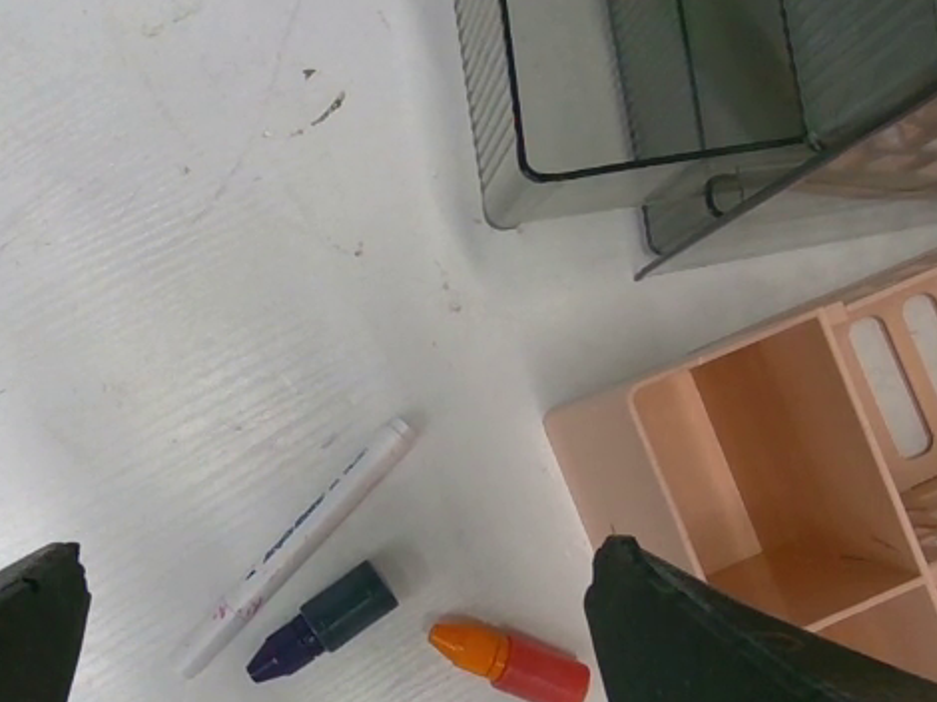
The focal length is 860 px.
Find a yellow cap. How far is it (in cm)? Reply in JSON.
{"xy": [469, 643], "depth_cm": 31.0}
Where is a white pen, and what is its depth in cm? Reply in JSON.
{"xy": [321, 517], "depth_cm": 31.6}
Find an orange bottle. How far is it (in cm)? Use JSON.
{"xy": [527, 667], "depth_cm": 30.8}
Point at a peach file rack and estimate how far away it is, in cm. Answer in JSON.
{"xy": [832, 437], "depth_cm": 26.2}
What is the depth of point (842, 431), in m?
0.256
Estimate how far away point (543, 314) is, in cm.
33.2
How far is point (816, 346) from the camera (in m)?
0.252
